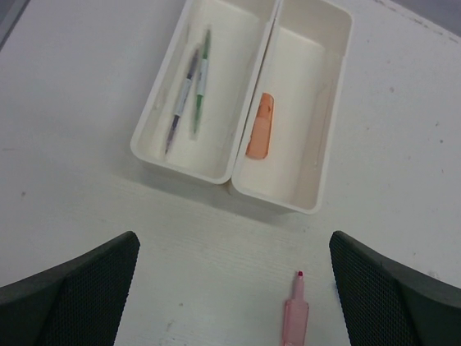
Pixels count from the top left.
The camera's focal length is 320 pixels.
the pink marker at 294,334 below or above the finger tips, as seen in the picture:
below
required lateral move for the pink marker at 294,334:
right
